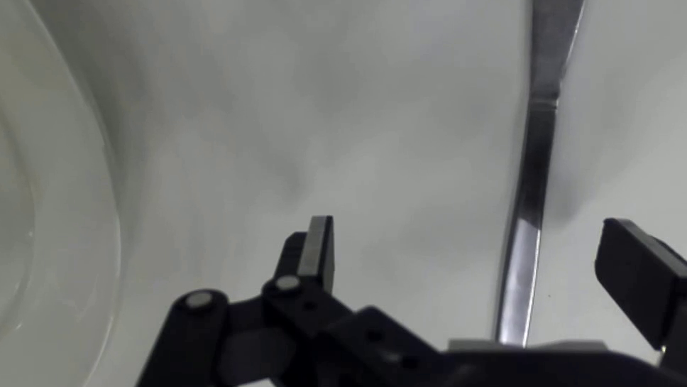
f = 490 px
Relative to the camera, the point at <656, 99> sits at a depth of 0.161 m.
Looking through the camera, the point at <357, 25> is about 0.164 m away.
In camera coordinates, the point at <360, 193> has a depth of 0.183 m.
From where the picture was taken, the point at <245, 340> is about 0.109 m away.
